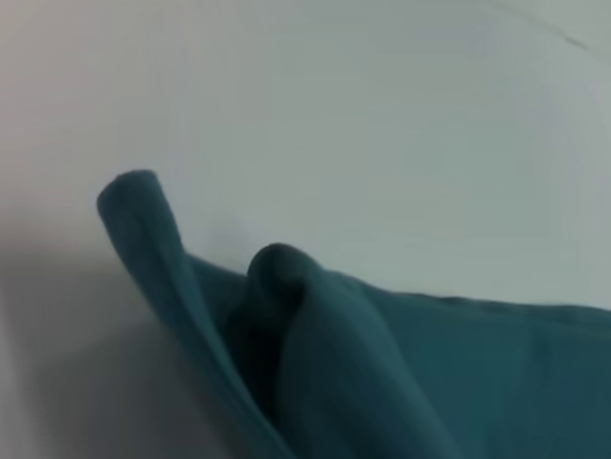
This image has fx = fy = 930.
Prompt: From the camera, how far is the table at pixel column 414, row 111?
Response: 43.4 cm

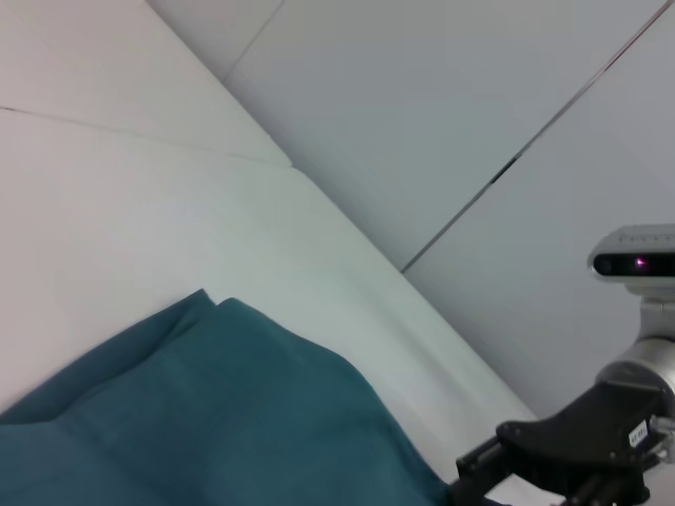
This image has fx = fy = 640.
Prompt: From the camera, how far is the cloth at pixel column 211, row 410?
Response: 35.2 cm

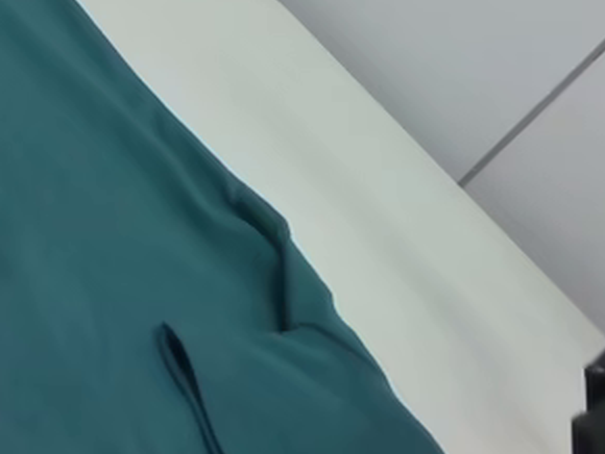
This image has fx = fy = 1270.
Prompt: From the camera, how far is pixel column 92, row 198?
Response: 46.4 cm

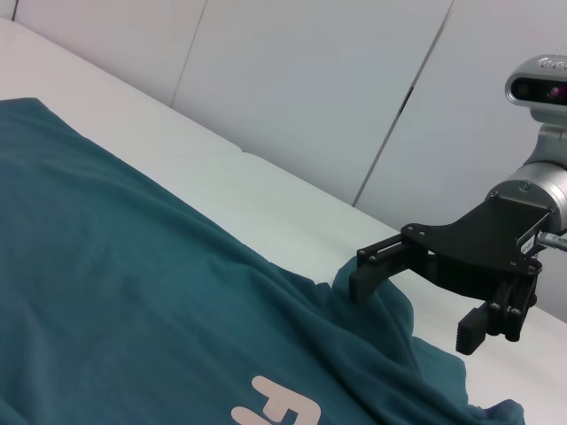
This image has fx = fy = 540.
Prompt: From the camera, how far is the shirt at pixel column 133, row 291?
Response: 38.3 cm

